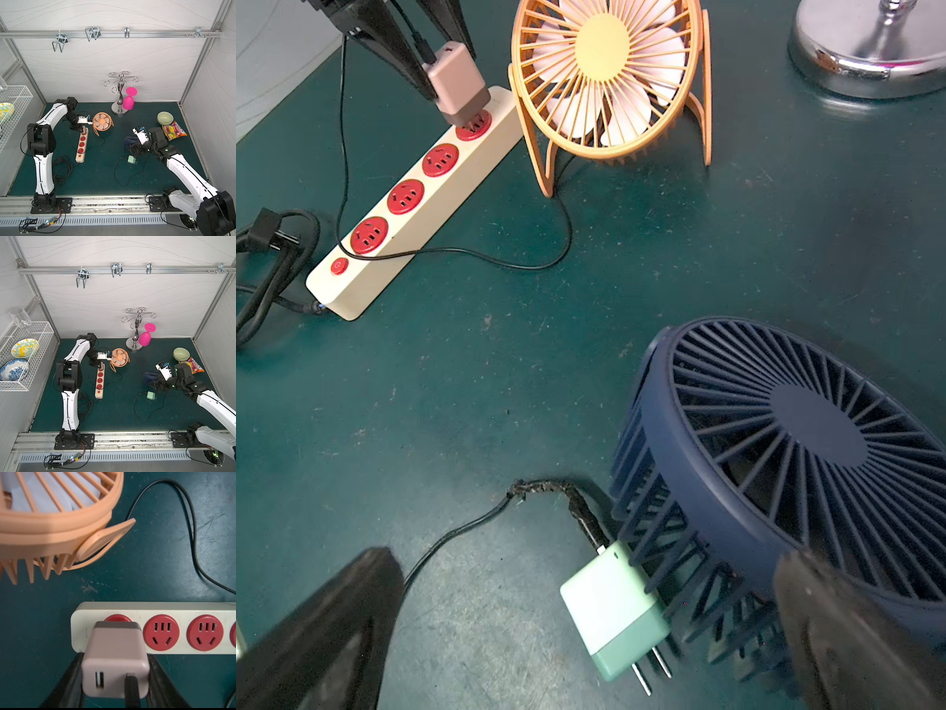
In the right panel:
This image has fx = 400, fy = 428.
Question: With the gripper opened to 9.1 cm, will the pale pink block-shaped USB adapter seen at (x=457, y=83) fit between the fingers? True or false?
Answer: True.

Question: From the camera, how far is the navy blue round fan seen at (x=817, y=454), in centimeters?
Answer: 14 cm or so.

Question: How far is the pale pink block-shaped USB adapter seen at (x=457, y=83) to the navy blue round fan seen at (x=817, y=454), in centimeters?
Answer: Around 35 cm, point to point.

